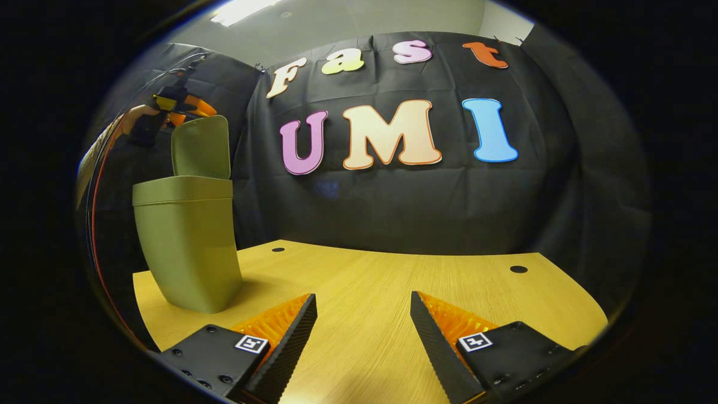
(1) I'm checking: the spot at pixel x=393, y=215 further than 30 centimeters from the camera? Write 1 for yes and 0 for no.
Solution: 1
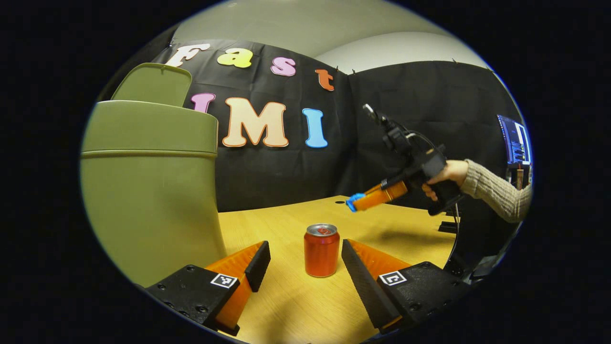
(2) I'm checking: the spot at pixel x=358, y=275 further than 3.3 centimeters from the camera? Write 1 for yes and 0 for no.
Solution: 1
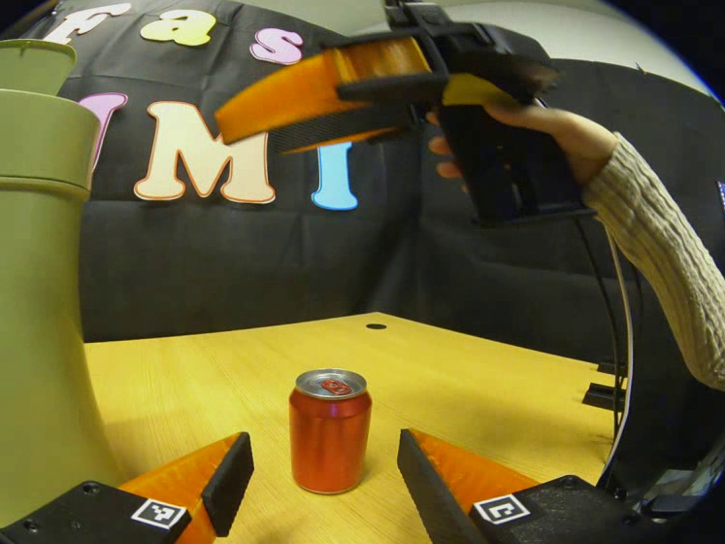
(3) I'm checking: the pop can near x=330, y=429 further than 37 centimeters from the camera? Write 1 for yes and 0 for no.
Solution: 0
